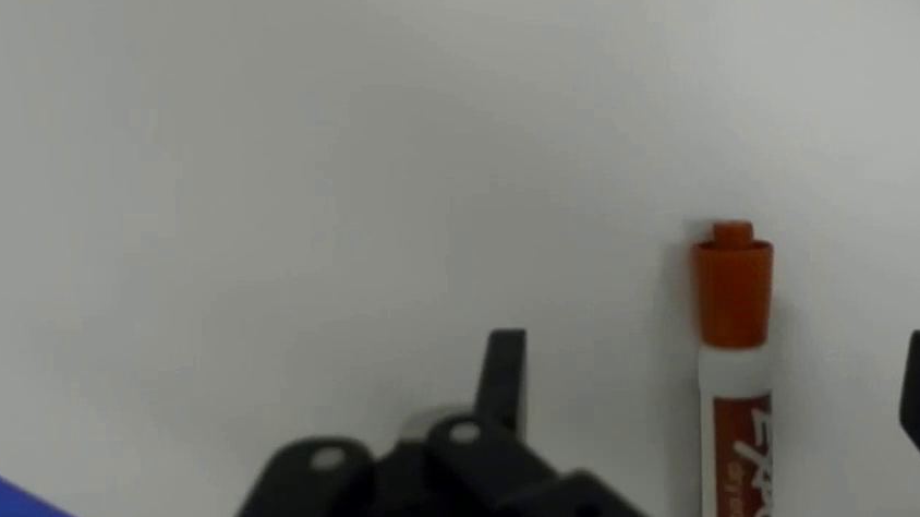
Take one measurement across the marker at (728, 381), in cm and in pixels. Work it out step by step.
Real span ≈ 1.7 cm
Opposite edges: (699, 381), (770, 381)
Span in the image = 770 - 699 = 71 px
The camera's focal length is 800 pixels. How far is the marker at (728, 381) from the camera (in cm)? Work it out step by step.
Depth = focal length × real span / span in the image = 800 × 1.7 / 71 = 19.2 cm
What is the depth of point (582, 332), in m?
0.191
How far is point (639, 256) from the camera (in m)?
0.188
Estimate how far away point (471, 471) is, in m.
0.109
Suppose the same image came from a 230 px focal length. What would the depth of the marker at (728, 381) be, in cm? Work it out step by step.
Depth = focal length × real span / span in the image = 230 × 1.7 / 71 = 5.5 cm
